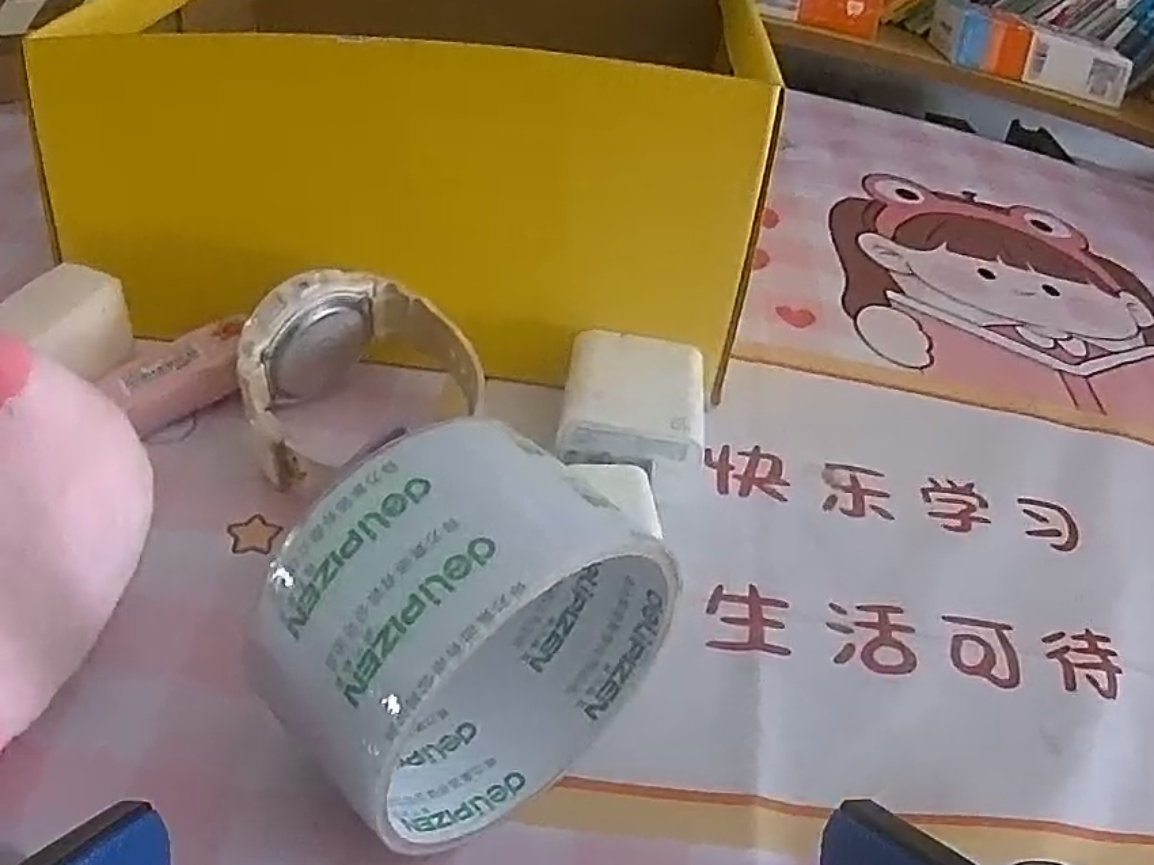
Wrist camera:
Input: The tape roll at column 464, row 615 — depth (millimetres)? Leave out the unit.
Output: 171
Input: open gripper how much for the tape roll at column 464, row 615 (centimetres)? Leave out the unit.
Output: 7.2
